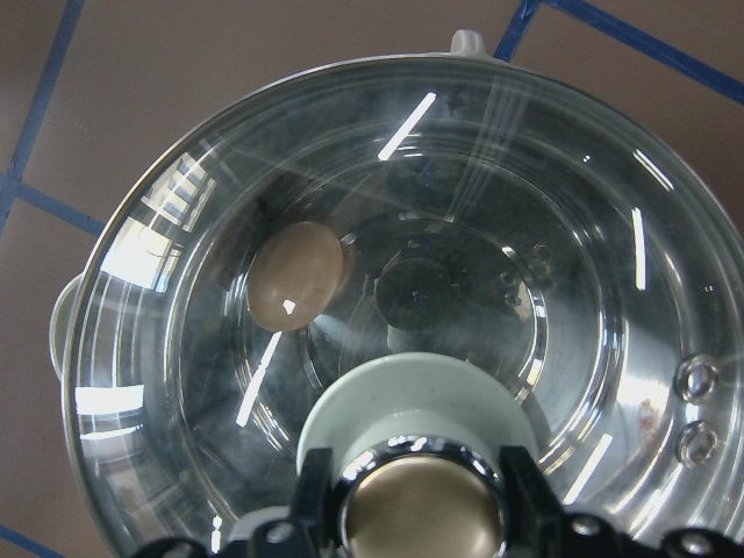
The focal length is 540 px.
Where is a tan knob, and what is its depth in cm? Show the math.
Location: (423, 508)
Edge pixels: (347, 506), (499, 506)
Span in the image = 499 − 347 = 152 px
Actual span ≈ 3.7 cm
Depth = focal length × actual span ÷ span in the image = 540 × 3.7 ÷ 152 = 13.1 cm
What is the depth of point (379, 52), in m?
0.306
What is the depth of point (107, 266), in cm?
18.7
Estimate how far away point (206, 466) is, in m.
0.224
